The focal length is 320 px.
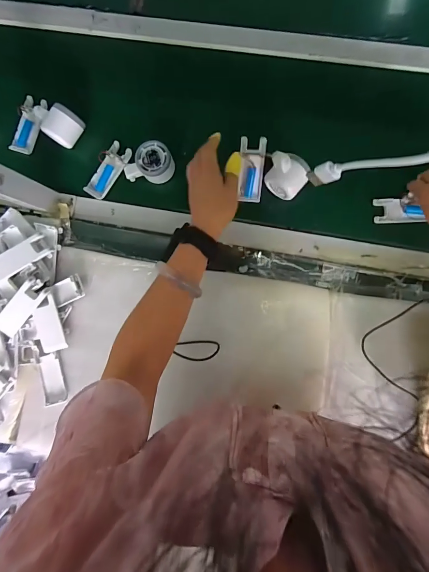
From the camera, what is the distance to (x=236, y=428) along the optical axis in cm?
35.4

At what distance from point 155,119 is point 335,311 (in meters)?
0.596

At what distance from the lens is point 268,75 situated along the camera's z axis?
0.732m

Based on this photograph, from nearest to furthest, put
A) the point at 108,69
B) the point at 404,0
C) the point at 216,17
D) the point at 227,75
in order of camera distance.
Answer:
the point at 216,17, the point at 108,69, the point at 227,75, the point at 404,0

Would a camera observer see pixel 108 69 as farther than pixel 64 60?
Yes

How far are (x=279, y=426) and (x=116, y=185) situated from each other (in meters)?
0.456

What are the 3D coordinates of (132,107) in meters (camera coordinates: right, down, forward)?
(-0.189, -0.412, 0.693)

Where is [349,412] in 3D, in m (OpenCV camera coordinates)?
(0.210, 0.193, 0.515)

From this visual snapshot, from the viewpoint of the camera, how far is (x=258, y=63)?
0.717 meters

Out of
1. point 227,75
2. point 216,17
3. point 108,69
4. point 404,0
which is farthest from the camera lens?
point 404,0

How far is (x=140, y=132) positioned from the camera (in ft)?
2.386

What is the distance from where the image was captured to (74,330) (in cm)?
54.9

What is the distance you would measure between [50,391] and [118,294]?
20.3 cm

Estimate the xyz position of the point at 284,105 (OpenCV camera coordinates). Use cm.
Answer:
(17.6, -45.4, 76.4)

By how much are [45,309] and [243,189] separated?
38.3 centimetres

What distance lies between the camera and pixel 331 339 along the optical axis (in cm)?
53.0

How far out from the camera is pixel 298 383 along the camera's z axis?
0.526m

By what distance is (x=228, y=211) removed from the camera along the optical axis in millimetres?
422

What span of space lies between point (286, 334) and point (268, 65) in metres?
0.633

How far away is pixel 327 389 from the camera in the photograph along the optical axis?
1.727 ft

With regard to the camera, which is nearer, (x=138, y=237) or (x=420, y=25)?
(x=138, y=237)

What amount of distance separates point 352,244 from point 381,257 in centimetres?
5.1

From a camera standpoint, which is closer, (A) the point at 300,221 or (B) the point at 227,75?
(A) the point at 300,221
